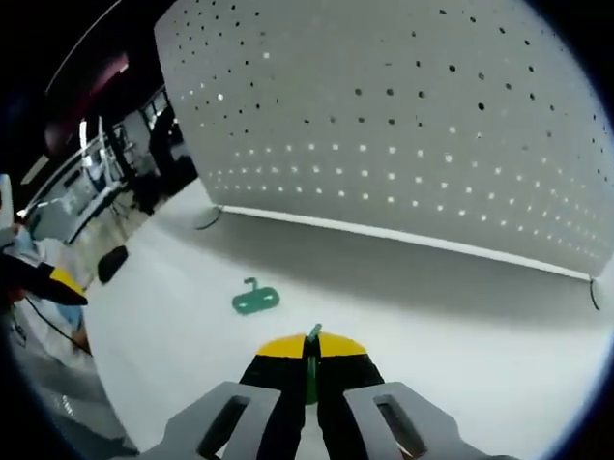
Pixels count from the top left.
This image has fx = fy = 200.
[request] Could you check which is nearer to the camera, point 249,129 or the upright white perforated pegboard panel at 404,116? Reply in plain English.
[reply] Weighing point 249,129 against the upright white perforated pegboard panel at 404,116 for camera distance, the nearer is the upright white perforated pegboard panel at 404,116.
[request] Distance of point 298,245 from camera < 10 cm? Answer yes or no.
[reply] No
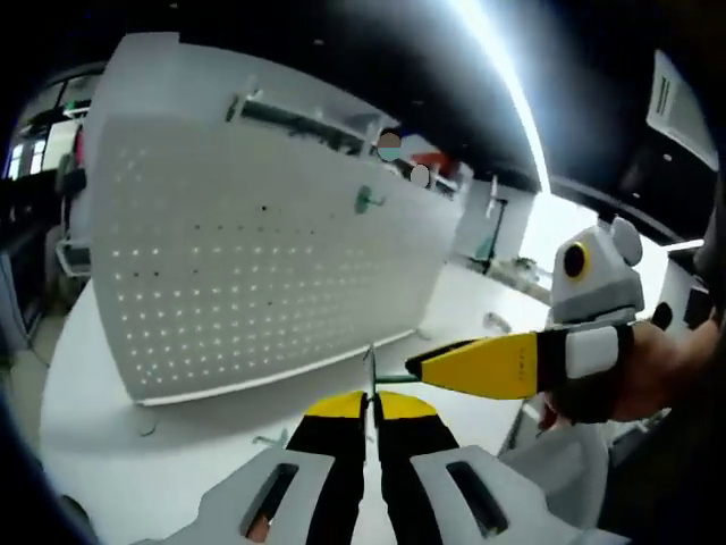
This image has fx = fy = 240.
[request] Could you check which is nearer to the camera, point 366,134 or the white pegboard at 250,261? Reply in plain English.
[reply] Weighing point 366,134 against the white pegboard at 250,261 for camera distance, the nearer is the white pegboard at 250,261.
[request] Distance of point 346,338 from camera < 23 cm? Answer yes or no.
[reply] No
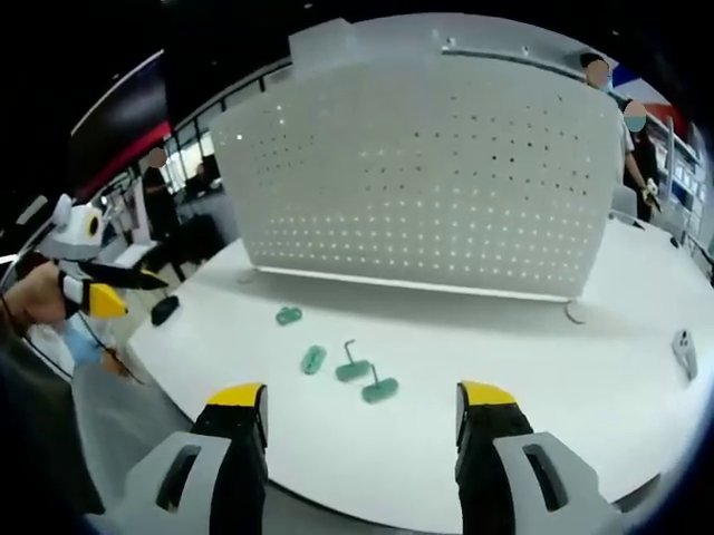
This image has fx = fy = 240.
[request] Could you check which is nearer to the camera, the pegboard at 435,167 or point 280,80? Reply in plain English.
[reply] Weighing the pegboard at 435,167 against point 280,80 for camera distance, the nearer is the pegboard at 435,167.
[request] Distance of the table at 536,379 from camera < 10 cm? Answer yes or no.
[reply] No
